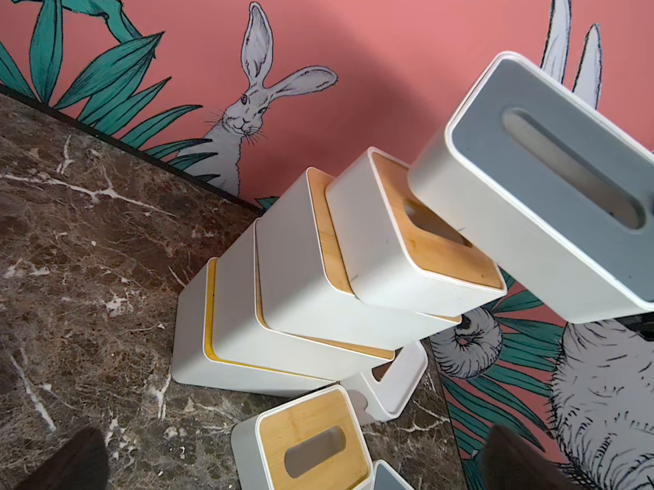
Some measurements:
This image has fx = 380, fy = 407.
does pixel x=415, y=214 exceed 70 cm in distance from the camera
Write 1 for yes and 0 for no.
0
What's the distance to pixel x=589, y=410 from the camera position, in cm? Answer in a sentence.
Pixel x=589, y=410 sits 74.8 cm from the camera.
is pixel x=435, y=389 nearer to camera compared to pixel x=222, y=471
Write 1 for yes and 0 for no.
0
